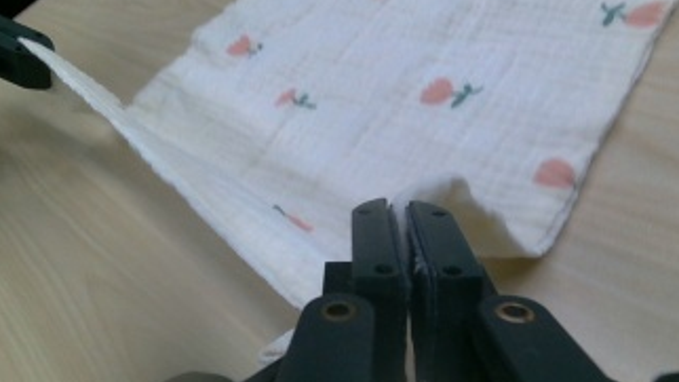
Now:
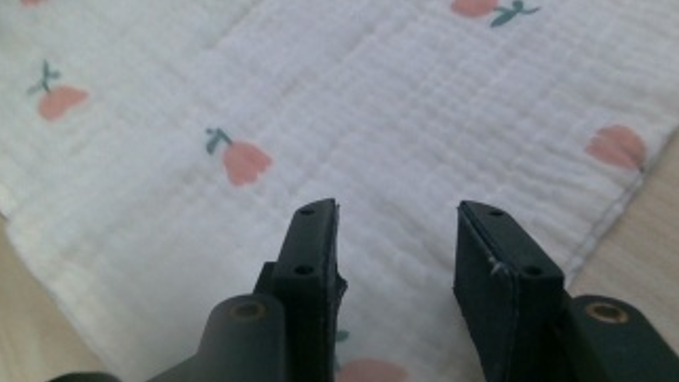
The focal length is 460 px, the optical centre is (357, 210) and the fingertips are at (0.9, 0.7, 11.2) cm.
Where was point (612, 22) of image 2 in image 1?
[537, 85]
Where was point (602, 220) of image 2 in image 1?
[553, 226]
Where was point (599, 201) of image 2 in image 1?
[548, 213]
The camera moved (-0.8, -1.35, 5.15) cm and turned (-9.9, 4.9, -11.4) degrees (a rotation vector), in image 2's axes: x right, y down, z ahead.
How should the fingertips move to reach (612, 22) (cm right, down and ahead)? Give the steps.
Same point in image 1: (537, 85)
Lens distortion: small
With the camera's turn undone = (537, 85) rotated by (9.9, -4.9, 11.4) degrees = (531, 37)
Parallax in x = 531 - 612 = -81 px
Pixels from centre = 531 - 357 = 174 px
Depth = (focal length * move right - pixels from centre * move ahead) / parallax = (460 * (-0.8) - 174 * 5.15) / (-81) = (-368 - 896.1) / (-81) = -1264.1 / (-81) = 15.6 cm
Right of the camera = (x - centre x) * depth / focal length = (612 - 357) * 15.6 / 460 = 8.6 cm
Down from the camera = (y - centre y) * depth / focal length = (22 - 210) * 15.6 / 460 = -6.4 cm
From the fingertips = (right, down, depth) - fingertips = (8.6, -6.4, 15.6) - (0.9, 0.7, 11.2) = (7.7, -7.1, 4.4) cm
Between the fingers? no
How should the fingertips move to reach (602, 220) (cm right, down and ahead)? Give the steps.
Same point in image 1: (553, 226)
Lens distortion: small
With the camera's turn undone = (553, 226) rotated by (9.9, -4.9, 11.4) degrees = (510, 181)
Parallax in x = 510 - 602 = -92 px
Pixels from centre = 510 - 357 = 153 px
Depth = (focal length * move right - pixels from centre * move ahead) / parallax = (460 * (-0.8) - 153 * 5.15) / (-92) = (-368 - 787.95) / (-92) = -1155.95 / (-92) = 12.6 cm
Right of the camera = (x - centre x) * depth / focal length = (602 - 357) * 12.6 / 460 = 6.7 cm
Down from the camera = (y - centre y) * depth / focal length = (220 - 210) * 12.6 / 460 = 0.3 cm
From the fingertips = (right, down, depth) - fingertips = (6.7, 0.3, 12.6) - (0.9, 0.7, 11.2) = (5.8, -0.4, 1.4) cm
Between the fingers? no
